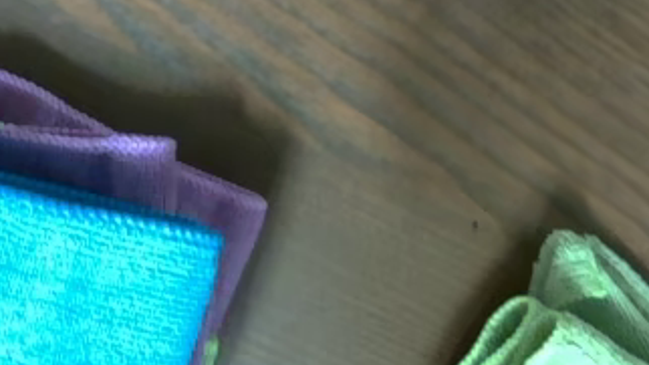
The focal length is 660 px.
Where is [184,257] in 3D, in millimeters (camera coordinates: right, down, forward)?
(-37, 20, 174)

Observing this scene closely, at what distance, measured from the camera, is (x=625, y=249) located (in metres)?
0.279

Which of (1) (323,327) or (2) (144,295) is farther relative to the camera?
(1) (323,327)

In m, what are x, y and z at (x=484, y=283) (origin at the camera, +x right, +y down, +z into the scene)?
(0.068, 0.043, 0.271)

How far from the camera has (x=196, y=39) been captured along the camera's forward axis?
0.253 meters

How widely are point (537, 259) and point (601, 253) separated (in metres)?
0.027

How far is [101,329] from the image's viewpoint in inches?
6.75

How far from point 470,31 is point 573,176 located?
0.249ft

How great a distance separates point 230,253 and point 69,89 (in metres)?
0.086

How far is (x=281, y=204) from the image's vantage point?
0.850ft

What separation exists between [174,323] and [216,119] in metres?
0.100

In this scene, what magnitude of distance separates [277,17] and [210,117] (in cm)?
4.7

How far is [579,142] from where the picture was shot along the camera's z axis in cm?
27.4

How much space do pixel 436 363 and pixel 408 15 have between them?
0.144 meters

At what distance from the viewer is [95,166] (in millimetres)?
194

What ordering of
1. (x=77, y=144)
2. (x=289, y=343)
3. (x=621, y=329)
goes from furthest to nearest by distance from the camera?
(x=289, y=343), (x=621, y=329), (x=77, y=144)

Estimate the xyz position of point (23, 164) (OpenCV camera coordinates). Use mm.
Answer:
(-86, -5, 193)

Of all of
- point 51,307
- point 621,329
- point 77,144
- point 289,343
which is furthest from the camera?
point 289,343

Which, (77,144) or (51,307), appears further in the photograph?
(77,144)

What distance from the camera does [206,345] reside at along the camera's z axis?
0.220 meters

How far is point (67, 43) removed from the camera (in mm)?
247

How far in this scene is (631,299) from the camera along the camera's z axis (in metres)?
0.262
